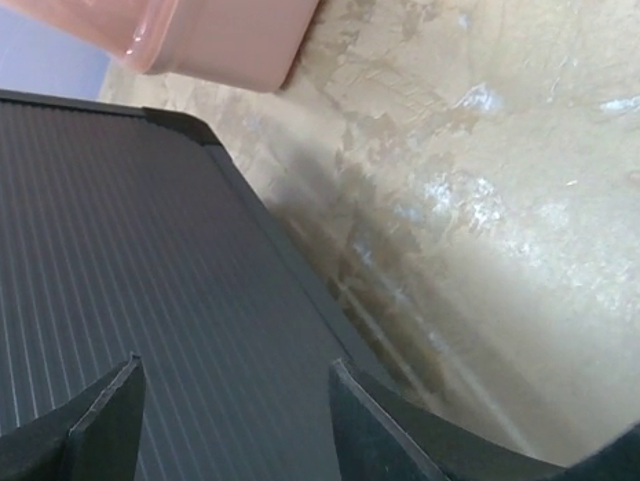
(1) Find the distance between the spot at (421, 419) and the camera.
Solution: 9.6 centimeters
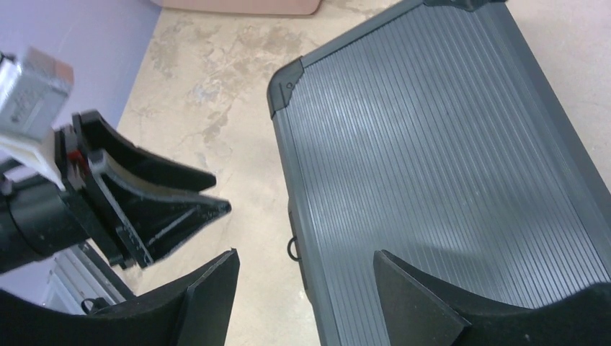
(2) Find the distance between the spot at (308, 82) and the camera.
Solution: 29.1 centimeters
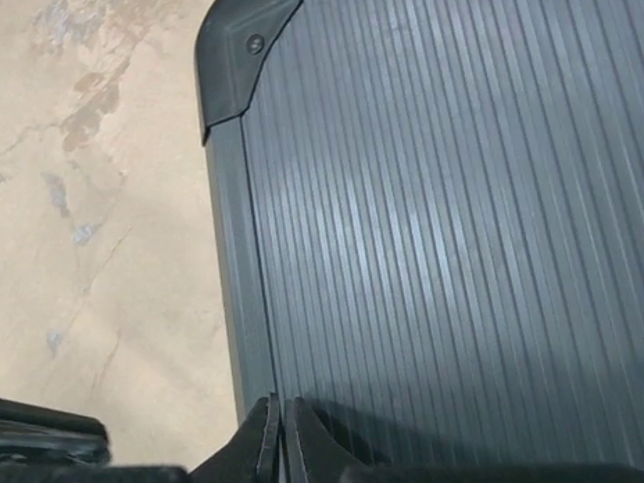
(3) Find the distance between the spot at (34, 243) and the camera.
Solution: 38.8 centimeters
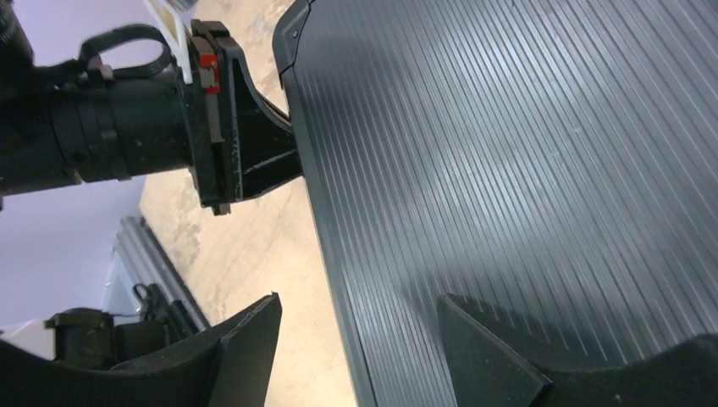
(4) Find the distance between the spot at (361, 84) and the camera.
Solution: 18.4 centimeters
